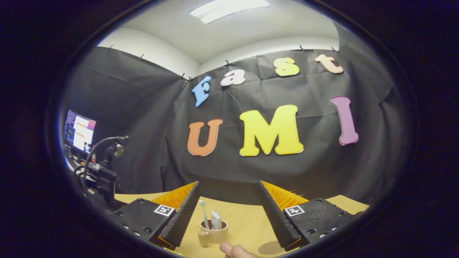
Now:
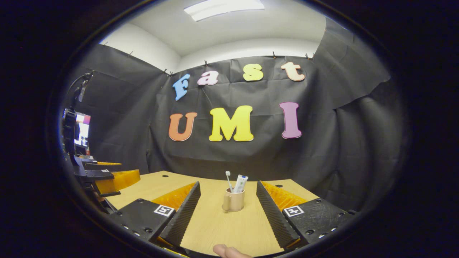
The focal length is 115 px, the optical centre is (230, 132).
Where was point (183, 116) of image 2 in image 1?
[205, 125]
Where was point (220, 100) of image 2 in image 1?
[252, 102]
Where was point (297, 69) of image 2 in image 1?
[332, 61]
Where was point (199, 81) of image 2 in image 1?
[223, 82]
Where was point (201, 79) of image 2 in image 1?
[225, 79]
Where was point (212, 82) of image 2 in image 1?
[238, 81]
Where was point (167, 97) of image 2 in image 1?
[186, 103]
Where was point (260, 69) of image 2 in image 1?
[293, 63]
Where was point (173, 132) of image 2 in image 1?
[192, 145]
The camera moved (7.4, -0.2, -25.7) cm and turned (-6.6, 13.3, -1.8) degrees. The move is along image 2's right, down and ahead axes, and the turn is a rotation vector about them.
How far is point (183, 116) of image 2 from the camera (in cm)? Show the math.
Match in image 1: (205, 125)
Lens distortion: small
Without the rotation = (205, 125) rotated by (6.6, -13.3, 1.8) degrees = (175, 109)
Parallax in x = 175 − 183 = -8 px, too small to triangulate
Depth by eye ≈ 104.6 cm
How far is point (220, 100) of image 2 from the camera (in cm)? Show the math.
Match in image 1: (252, 102)
Lens distortion: too large to triangulate
Depth by eye ≈ 97.9 cm
